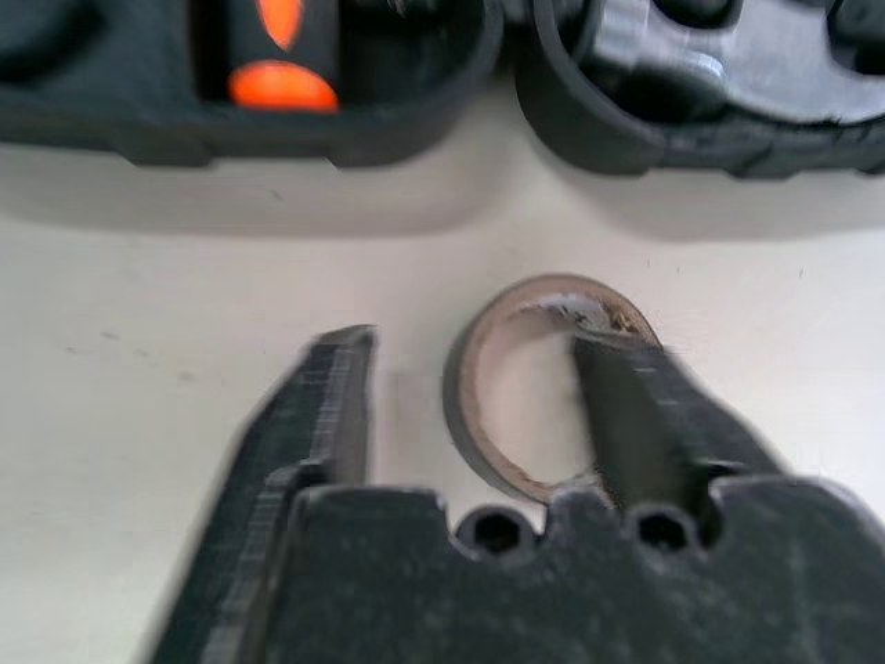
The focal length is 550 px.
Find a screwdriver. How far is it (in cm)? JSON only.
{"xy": [284, 40], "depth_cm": 10.6}
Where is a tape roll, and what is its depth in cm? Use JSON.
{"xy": [570, 303], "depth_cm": 12.1}
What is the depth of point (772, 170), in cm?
13.4
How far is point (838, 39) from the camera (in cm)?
13.8
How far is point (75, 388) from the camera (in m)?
0.106
